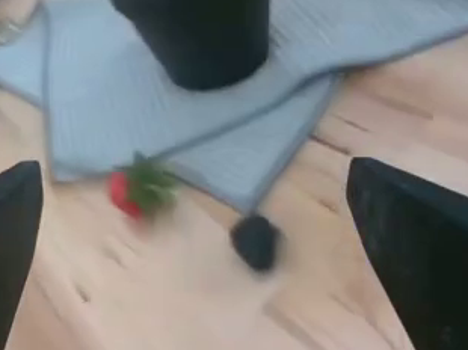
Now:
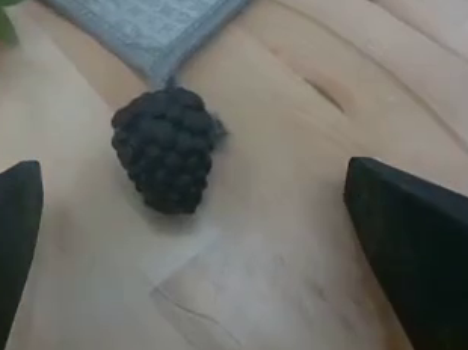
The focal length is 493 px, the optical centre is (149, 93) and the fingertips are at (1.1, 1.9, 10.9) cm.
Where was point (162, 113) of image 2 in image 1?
[250, 228]
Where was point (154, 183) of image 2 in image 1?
[252, 258]
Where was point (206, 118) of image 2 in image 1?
[270, 227]
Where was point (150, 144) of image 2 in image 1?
[247, 242]
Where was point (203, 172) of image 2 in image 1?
[272, 250]
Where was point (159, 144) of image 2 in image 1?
[251, 241]
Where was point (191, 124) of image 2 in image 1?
[263, 229]
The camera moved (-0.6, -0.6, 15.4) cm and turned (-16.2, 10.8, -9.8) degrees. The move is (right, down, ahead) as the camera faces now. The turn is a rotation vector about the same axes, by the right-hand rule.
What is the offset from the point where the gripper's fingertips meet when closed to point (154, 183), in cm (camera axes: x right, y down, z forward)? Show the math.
Same point in image 1: (252, 258)
Lens distortion: small
With the camera's turn undone = (252, 258) rotated by (16.2, -10.8, 9.8) degrees = (139, 118)
Shift in y = 118 - 183 = -65 px
Pixels from centre = 118 - 93 = 25 px
Depth = (focal length · move down - pixels from centre · move ahead) / shift = (493 · (-0.6) - 25 · 15.4) / (-65) = (-295.8 - 385) / (-65) = -680.8 / (-65) = 10.5 cm
Right of the camera = (x - centre x) · depth / focal length = (154 - 149) · 10.5 / 493 = 0.1 cm
Down from the camera = (y - centre y) · depth / focal length = (183 - 93) · 10.5 / 493 = 1.9 cm
Offset = (right, down, depth) - fingertips = (0.1, 1.9, 10.5) - (1.1, 1.9, 10.9) = (-1.0, 0.0, -0.4) cm
Between the fingers? yes
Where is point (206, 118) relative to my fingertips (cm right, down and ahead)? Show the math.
Same point in image 1: (270, 227)
Lens distortion: small
With the camera's turn undone = (270, 227) rotated by (16.2, -10.8, 9.8) degrees = (161, 93)
Shift in x = 161 - 206 = -45 px
Pixels from centre = 161 - 149 = 12 px
Depth = (focal length · move right - pixels from centre · move ahead) / shift = (493 · (-0.6) - 12 · 15.4) / (-45) = (-295.8 - 184.8) / (-45) = -480.6 / (-45) = 10.7 cm
Right of the camera = (x - centre x) · depth / focal length = (206 - 149) · 10.7 / 493 = 1.2 cm
Down from the camera = (y - centre y) · depth / focal length = (118 - 93) · 10.7 / 493 = 0.5 cm
Offset = (right, down, depth) - fingertips = (1.2, 0.5, 10.7) - (1.1, 1.9, 10.9) = (0.1, -1.4, -0.2) cm
Between the fingers? maybe
